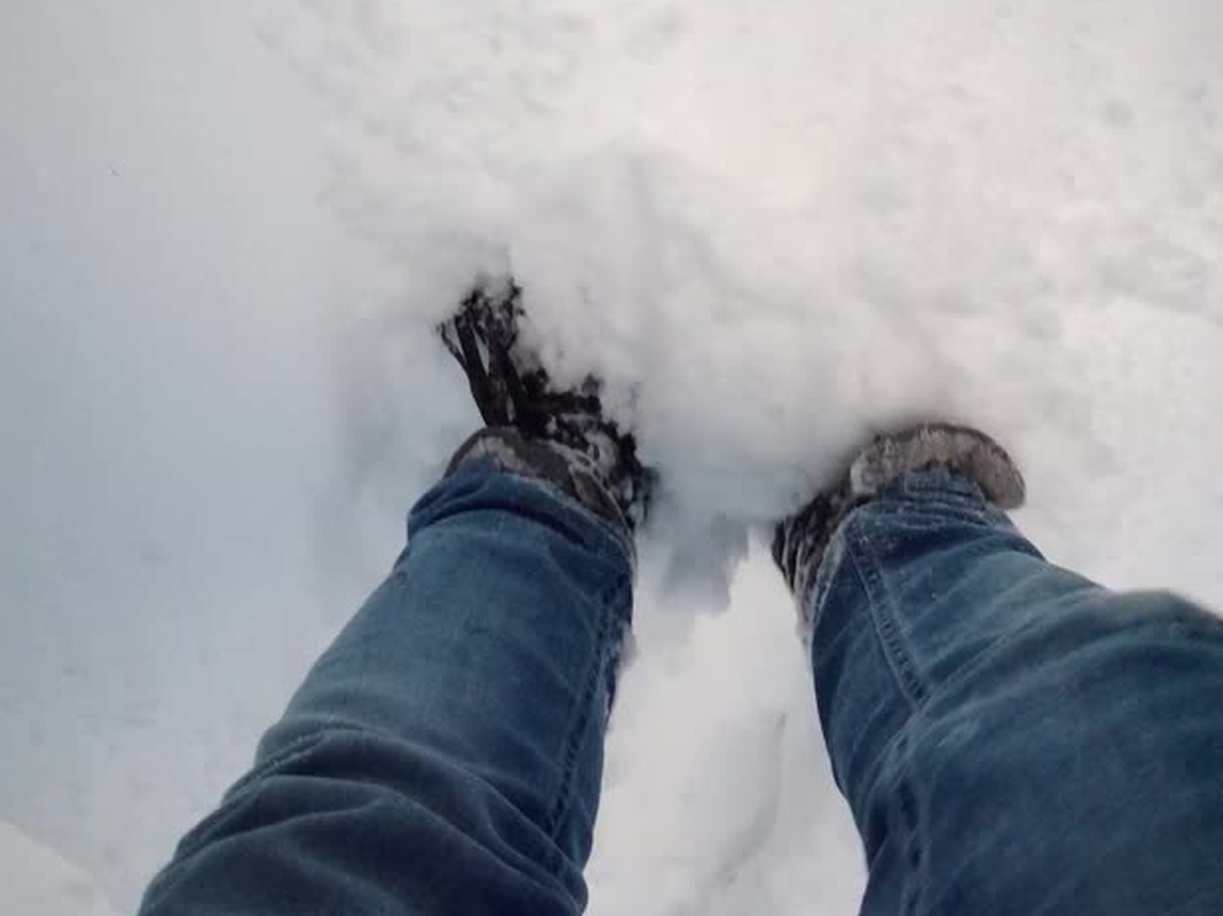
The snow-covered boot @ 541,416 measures eleven centimetres across.
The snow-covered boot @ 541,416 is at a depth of eighty-two centimetres.
